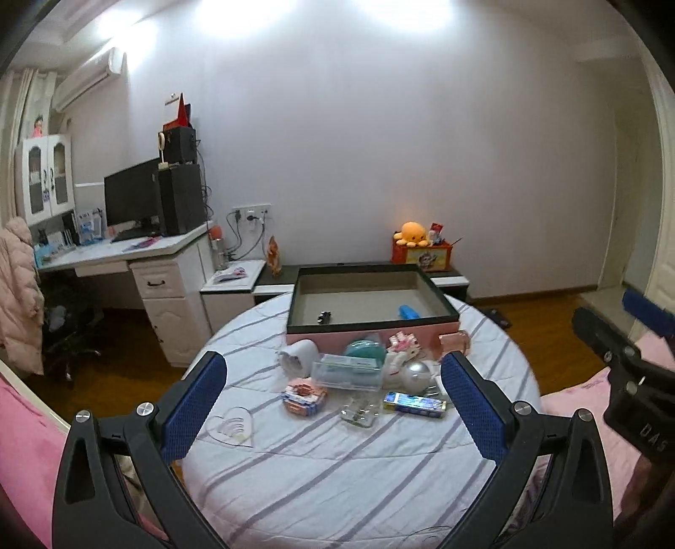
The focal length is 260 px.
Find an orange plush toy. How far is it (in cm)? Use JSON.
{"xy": [413, 235], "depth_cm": 137.3}
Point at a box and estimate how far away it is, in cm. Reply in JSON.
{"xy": [432, 258], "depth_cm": 141.6}
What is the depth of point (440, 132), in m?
1.32
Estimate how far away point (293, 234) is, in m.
1.55
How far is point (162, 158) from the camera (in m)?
1.04
